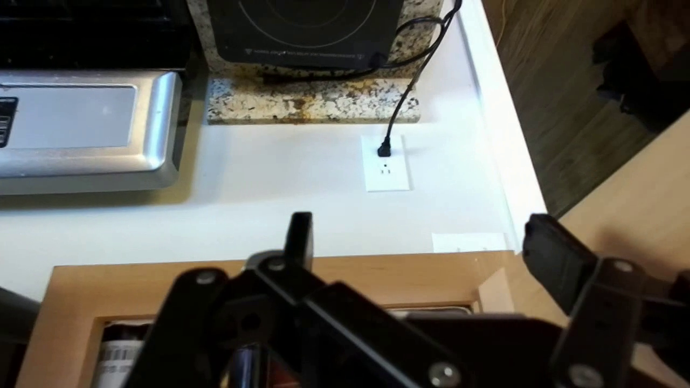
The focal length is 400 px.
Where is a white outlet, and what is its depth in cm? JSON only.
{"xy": [386, 178], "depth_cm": 72.6}
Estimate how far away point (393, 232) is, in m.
0.679
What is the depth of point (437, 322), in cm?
9.5
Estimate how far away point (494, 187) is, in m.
0.732
